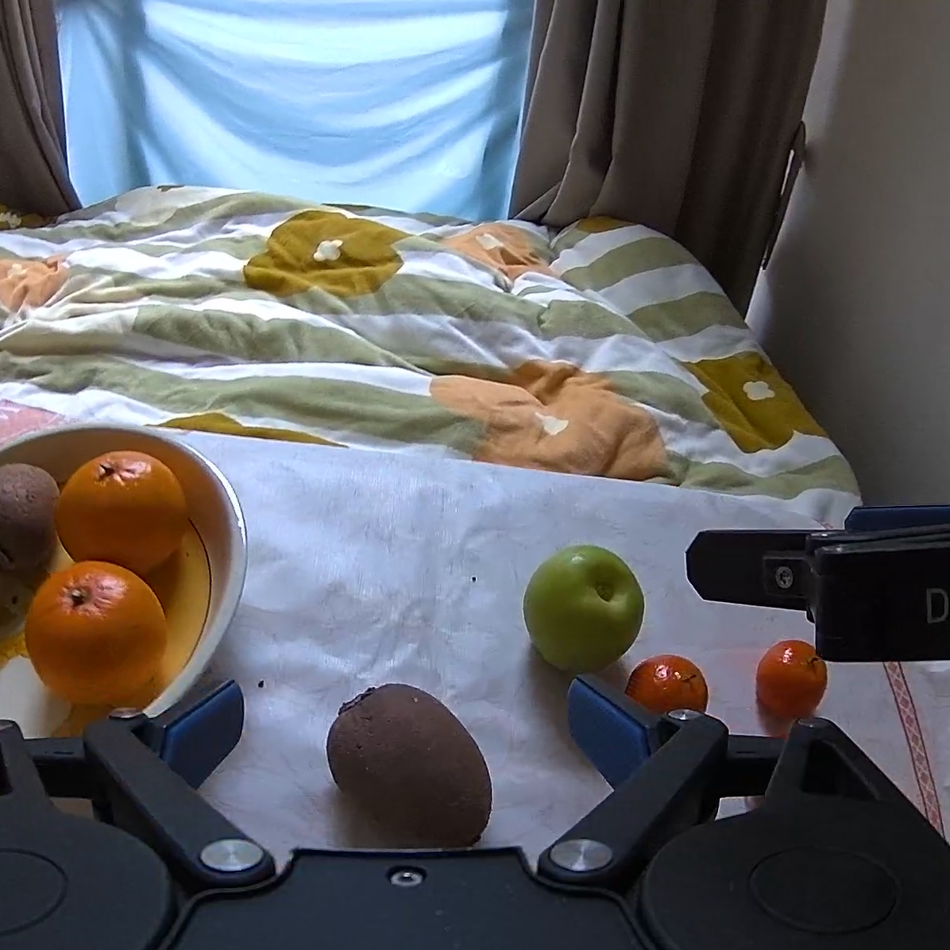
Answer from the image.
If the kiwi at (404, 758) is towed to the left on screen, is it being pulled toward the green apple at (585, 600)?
no
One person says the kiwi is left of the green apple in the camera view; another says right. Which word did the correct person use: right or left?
left
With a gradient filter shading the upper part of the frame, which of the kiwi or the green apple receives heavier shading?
the green apple
